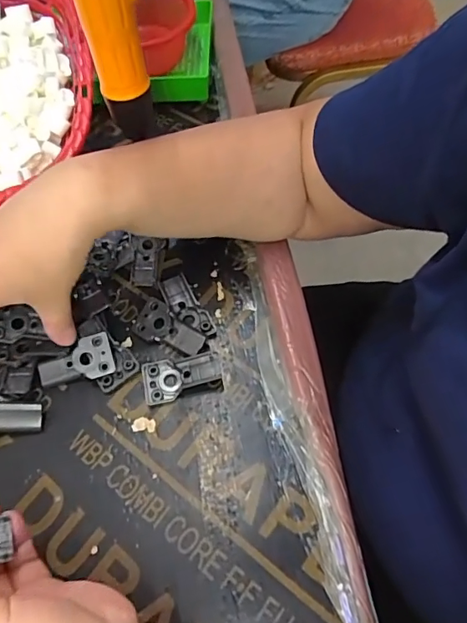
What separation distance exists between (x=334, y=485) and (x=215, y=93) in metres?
0.426

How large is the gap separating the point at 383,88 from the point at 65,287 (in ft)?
0.850

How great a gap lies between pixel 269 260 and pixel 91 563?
259 millimetres

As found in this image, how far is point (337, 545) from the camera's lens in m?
0.327

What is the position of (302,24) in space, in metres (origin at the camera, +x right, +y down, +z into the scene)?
(0.139, -0.580, 0.945)

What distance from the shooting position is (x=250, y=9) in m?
0.895

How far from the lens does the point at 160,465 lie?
35.2cm

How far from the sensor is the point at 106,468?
1.152ft

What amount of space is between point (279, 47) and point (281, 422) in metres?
0.874

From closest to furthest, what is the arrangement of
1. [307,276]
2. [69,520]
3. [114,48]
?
[114,48]
[69,520]
[307,276]

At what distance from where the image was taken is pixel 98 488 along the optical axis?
0.345m

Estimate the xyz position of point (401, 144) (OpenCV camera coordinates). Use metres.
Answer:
(0.106, -0.107, 0.307)

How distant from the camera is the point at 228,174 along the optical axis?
0.350m

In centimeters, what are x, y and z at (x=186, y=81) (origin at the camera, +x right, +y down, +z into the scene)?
(-5.0, -24.5, 49.4)

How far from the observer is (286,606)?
313 mm

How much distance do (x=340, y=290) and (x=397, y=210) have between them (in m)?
0.279

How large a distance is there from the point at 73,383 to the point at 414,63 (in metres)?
0.332

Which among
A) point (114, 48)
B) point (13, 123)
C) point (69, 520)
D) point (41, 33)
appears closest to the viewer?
point (114, 48)

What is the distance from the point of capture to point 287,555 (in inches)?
12.84

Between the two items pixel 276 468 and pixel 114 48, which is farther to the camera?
pixel 276 468

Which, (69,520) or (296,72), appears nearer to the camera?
(69,520)

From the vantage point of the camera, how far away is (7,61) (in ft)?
1.437

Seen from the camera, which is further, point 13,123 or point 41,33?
point 41,33
